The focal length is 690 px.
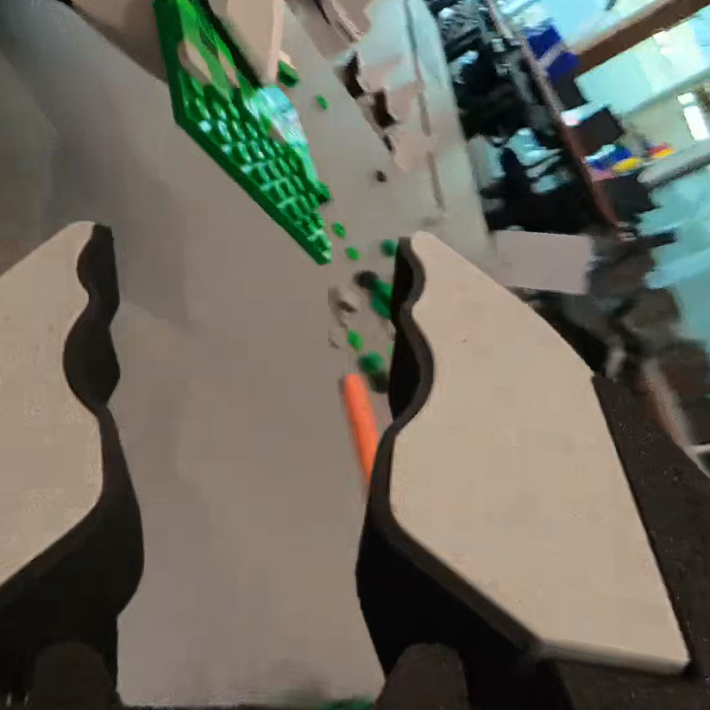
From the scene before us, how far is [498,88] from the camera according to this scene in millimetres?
4403

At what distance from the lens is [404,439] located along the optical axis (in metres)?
0.084

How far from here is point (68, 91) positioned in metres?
0.232

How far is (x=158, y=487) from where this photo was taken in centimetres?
20.3

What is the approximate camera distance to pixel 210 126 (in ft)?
0.462

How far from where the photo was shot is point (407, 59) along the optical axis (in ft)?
3.597
